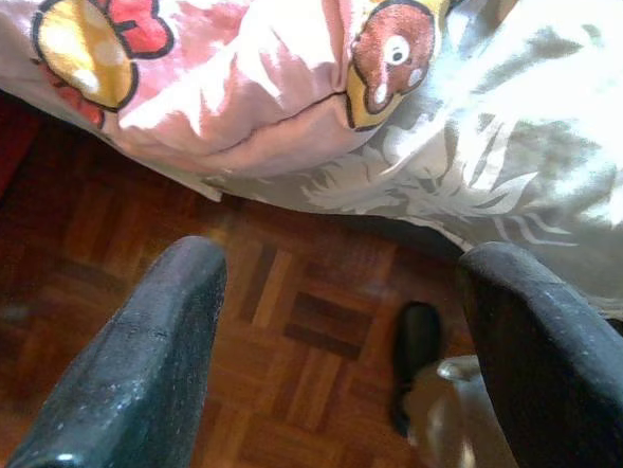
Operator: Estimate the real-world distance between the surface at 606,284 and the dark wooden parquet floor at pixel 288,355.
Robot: 0.487 metres
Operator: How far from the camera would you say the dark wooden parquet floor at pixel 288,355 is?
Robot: 0.691 metres
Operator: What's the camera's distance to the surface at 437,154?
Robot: 0.256 metres
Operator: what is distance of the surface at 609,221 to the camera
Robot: 0.254 metres
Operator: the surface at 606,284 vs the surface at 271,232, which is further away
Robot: The surface at 271,232
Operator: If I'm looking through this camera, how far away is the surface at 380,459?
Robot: 0.695 metres
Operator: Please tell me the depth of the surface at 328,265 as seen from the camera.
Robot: 0.692 metres
